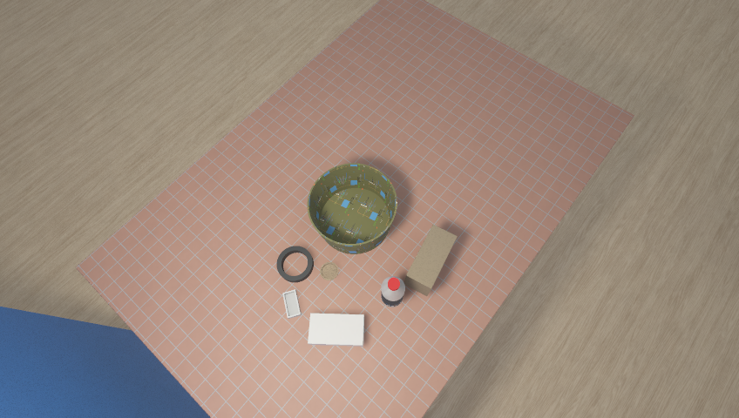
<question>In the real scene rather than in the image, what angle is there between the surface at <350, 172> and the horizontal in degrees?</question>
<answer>84°</answer>
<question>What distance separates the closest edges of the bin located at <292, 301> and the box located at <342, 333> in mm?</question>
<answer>31 millimetres</answer>
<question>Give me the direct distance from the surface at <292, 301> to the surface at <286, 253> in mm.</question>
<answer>138 millimetres</answer>
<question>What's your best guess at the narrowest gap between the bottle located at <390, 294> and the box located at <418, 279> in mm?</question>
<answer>18 millimetres</answer>
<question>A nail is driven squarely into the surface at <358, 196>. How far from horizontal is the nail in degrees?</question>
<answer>90°</answer>
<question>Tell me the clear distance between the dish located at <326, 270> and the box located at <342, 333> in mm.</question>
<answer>97 millimetres</answer>
